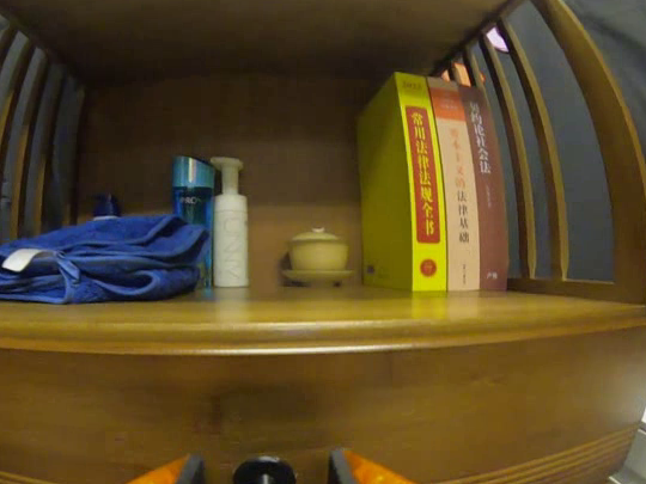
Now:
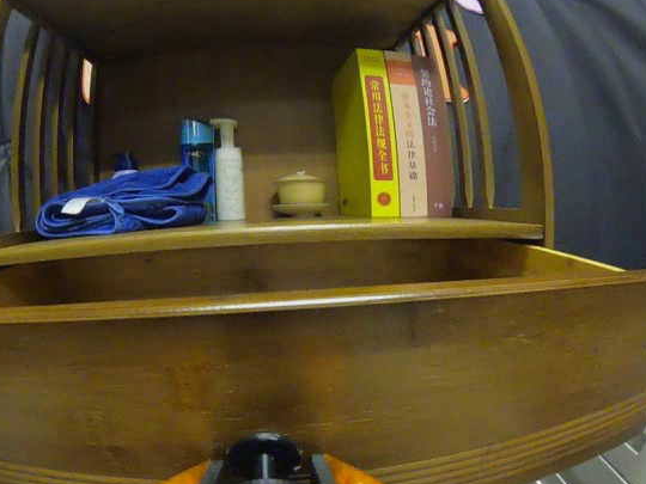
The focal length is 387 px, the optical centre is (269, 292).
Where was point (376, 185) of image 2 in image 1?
[419, 249]
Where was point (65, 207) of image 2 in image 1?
[7, 260]
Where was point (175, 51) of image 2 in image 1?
[175, 76]
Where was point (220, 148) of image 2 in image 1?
[221, 195]
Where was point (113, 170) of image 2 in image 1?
[91, 214]
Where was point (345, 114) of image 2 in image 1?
[376, 156]
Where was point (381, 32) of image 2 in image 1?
[416, 58]
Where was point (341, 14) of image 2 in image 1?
[371, 33]
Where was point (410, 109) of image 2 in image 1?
[461, 150]
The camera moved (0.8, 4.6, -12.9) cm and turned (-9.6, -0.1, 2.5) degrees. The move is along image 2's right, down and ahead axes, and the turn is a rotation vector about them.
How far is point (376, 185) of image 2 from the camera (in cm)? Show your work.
In image 1: (419, 249)
Lens distortion: too large to triangulate
Estimated depth ≈ 49.1 cm
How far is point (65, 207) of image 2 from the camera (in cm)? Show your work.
In image 1: (7, 260)
Lens distortion: too large to triangulate
Estimated depth ≈ 39.6 cm
